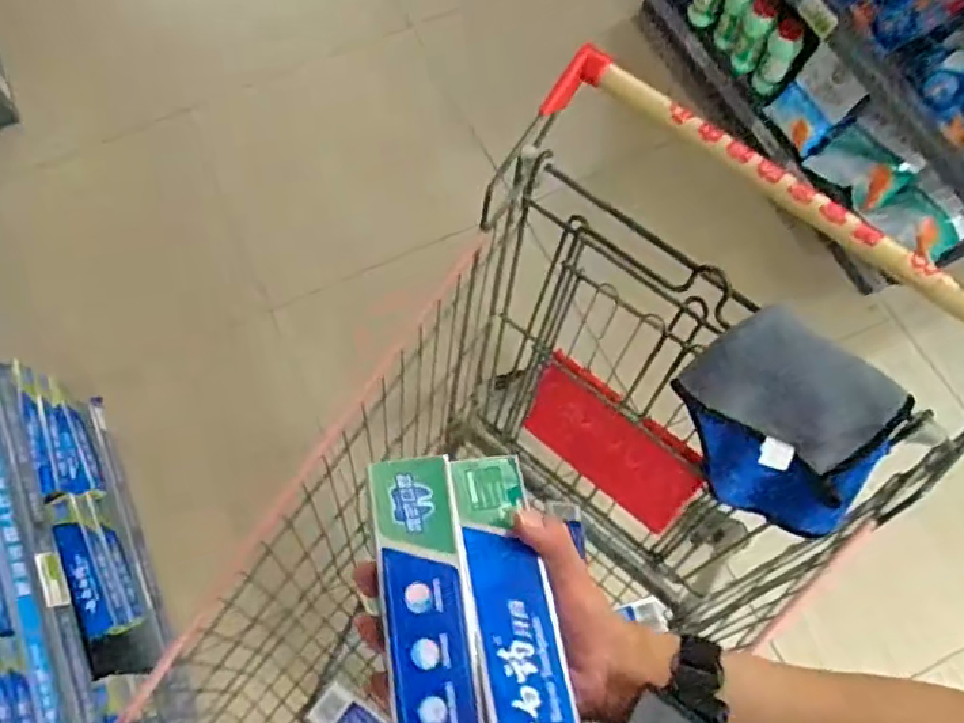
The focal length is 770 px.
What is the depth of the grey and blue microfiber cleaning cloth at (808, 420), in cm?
73.0
